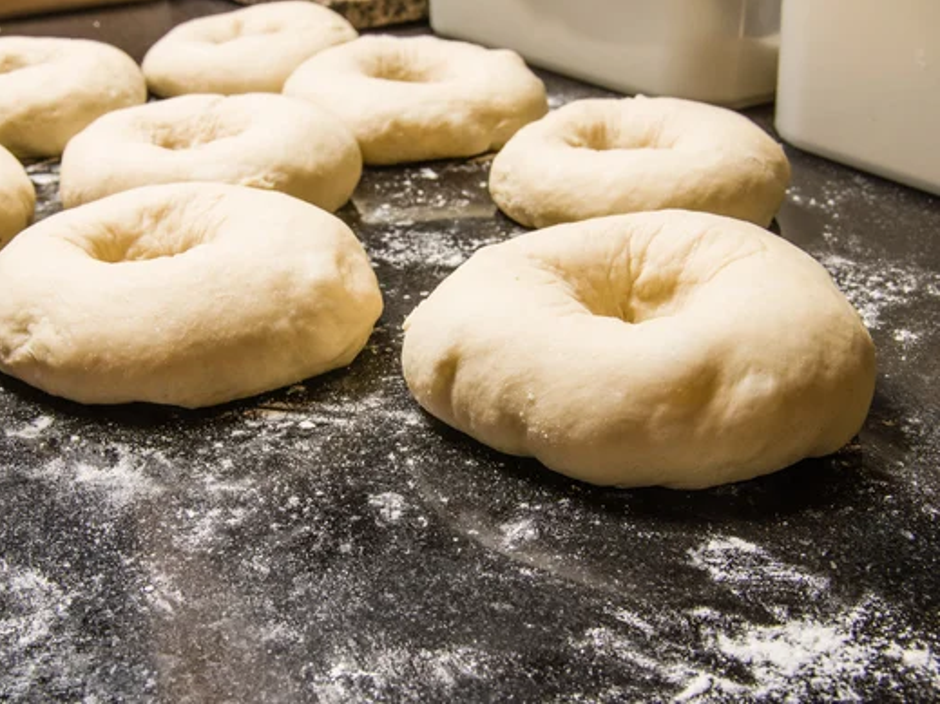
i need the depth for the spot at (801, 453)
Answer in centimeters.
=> 37.1
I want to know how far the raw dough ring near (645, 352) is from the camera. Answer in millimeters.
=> 368
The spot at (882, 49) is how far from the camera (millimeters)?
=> 491
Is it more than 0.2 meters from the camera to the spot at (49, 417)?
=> yep
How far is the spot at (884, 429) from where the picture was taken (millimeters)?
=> 388
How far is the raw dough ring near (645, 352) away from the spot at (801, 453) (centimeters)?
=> 4.1
